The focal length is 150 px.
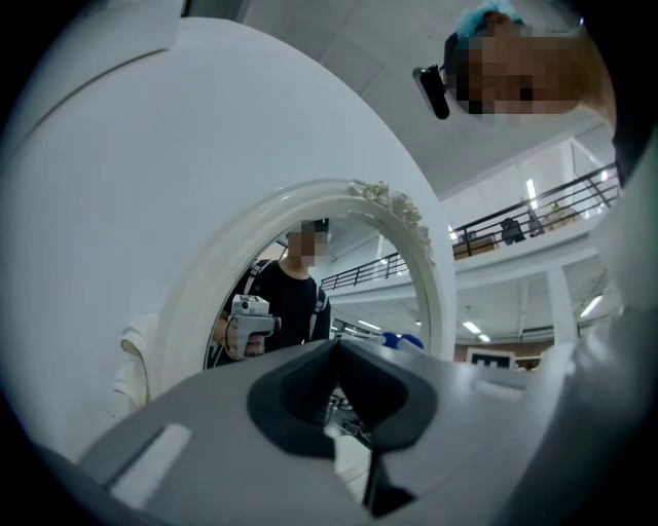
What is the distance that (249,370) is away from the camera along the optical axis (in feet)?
0.200

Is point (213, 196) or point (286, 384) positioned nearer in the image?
point (286, 384)

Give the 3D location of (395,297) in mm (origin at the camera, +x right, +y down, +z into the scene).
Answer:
(1303, 686, 3070)

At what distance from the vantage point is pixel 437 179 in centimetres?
312.0

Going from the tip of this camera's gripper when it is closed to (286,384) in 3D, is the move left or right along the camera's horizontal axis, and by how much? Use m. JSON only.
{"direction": "left", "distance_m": 0.029}

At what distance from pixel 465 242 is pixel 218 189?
335.3 cm

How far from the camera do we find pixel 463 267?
78.49 inches

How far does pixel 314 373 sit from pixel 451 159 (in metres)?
4.433

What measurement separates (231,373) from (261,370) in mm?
14

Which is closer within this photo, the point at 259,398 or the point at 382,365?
the point at 259,398

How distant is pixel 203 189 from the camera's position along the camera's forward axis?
15.9 cm

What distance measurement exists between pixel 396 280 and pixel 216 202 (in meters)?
3.341

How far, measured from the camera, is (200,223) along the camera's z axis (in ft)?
0.501

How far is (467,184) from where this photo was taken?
9.082 feet

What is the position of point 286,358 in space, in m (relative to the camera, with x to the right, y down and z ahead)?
(-0.026, 0.052, 0.077)

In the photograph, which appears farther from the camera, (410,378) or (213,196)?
(213,196)

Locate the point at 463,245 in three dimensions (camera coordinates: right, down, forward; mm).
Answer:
(2378, -357, 2339)

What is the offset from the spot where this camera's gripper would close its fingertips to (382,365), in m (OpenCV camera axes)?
(0.018, -0.001, -0.040)

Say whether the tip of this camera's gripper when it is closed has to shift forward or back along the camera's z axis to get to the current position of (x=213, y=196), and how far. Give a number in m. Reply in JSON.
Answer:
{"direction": "forward", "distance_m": 0.053}

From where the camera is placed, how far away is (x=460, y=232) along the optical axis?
2521 millimetres

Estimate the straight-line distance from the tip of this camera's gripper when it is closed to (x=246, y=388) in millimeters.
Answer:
76

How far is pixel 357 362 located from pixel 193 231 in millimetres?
216

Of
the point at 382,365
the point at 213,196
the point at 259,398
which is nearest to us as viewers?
the point at 259,398

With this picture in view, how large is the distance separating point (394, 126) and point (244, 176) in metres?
4.027

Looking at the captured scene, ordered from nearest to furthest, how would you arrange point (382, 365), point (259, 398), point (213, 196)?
point (259, 398) → point (382, 365) → point (213, 196)

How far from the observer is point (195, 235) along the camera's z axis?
0.492 ft

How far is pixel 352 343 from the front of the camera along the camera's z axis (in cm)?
9.9
